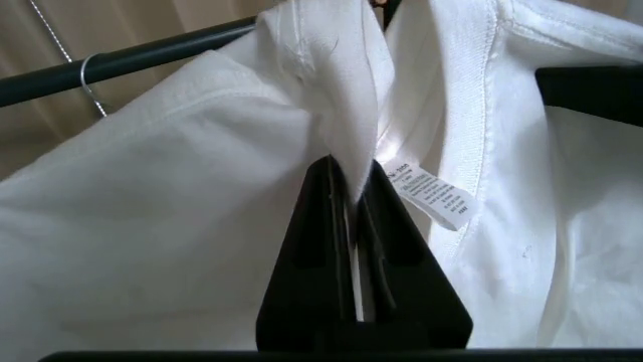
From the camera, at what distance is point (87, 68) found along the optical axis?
242 mm

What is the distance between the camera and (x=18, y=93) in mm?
241

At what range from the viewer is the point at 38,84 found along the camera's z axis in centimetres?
24.2

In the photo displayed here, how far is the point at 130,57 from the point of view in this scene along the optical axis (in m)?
0.245

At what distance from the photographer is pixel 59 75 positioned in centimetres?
24.2

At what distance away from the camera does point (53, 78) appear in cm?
24.2

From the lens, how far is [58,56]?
1.616ft
